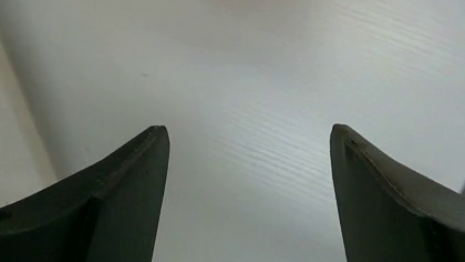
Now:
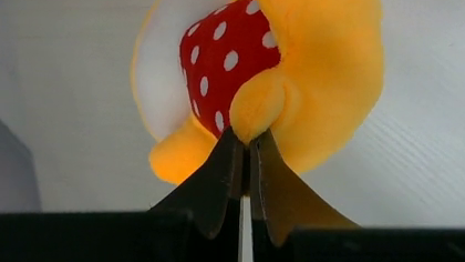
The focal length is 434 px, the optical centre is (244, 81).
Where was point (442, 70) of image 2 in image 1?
[288, 99]
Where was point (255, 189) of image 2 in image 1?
on the gripper
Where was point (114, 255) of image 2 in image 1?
on the gripper
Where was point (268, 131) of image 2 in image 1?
moved
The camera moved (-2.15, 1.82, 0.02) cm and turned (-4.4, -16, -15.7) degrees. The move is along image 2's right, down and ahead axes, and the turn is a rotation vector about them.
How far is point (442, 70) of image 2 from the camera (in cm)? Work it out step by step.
Same point in image 1: (288, 99)
Lens distortion: small
With the camera's turn undone = (288, 99) rotated by (4.4, 16, 15.7) degrees = (413, 95)
Shift in x = 413 - 442 = -29 px
Pixels from centre = 413 - 244 = 169 px
Depth = (focal length × move right - pixels from centre × move ahead) / shift = (434 × (-2.15) - 169 × 0.02) / (-29) = (-933.1 - 3.38) / (-29) = -936.48 / (-29) = 32.3 cm
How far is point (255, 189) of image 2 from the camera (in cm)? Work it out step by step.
Same point in image 1: it moves with the camera, so can't triangulate
Depth by eye ≈ 9.1 cm
